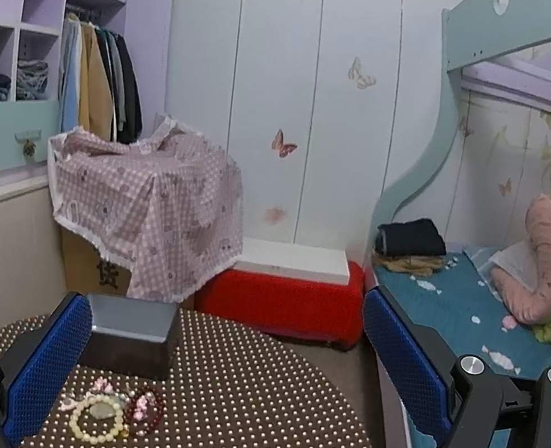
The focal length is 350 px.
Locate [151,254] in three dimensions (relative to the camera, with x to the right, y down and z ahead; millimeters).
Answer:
(-375, 96, 1006)

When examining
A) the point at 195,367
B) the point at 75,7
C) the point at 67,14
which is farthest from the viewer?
the point at 75,7

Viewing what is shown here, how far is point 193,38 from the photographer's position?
5.111 ft

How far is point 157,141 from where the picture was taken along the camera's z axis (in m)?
1.564

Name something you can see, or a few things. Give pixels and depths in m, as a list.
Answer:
- box [132, 338]: 0.383 m

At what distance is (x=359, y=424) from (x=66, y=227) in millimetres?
1097

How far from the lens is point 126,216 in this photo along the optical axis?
100.2 centimetres

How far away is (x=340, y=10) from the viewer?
1.444 metres

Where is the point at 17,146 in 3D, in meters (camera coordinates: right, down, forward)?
(-0.905, -0.267, 0.957)

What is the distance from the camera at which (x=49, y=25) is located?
40.27 inches

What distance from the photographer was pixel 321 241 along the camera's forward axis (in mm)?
1799

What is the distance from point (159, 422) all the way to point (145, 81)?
64.80 inches

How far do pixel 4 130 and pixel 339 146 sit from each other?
144.6cm

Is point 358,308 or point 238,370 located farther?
point 358,308

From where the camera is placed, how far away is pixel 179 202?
1.157 m

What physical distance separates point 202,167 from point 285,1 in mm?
941

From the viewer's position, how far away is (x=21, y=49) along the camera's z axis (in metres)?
0.973
